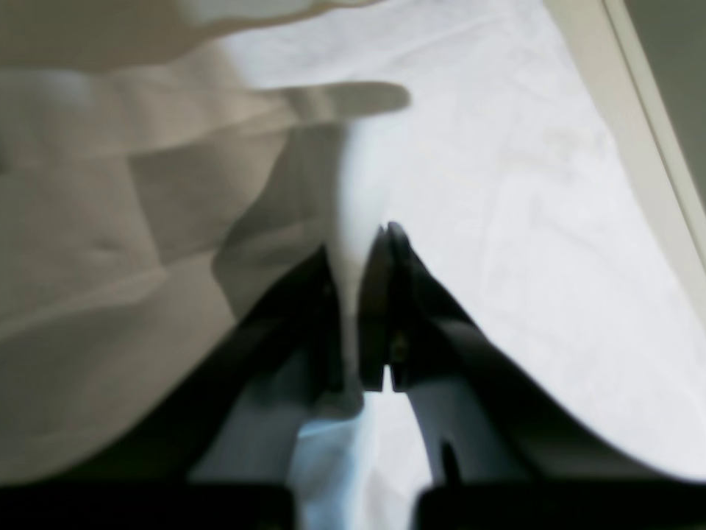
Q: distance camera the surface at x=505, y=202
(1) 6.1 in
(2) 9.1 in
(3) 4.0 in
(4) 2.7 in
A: 2
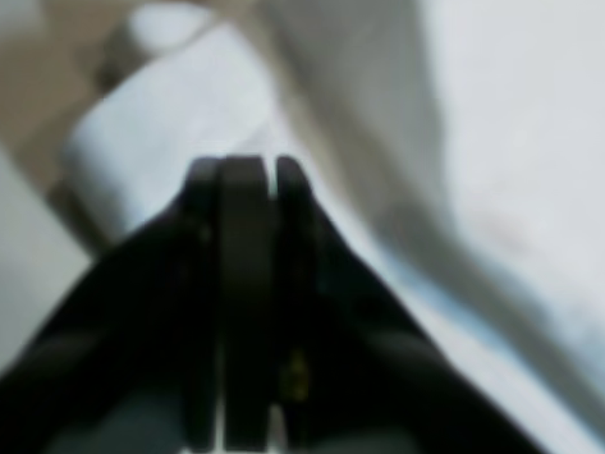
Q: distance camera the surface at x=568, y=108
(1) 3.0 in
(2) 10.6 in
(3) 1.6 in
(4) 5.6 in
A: 2
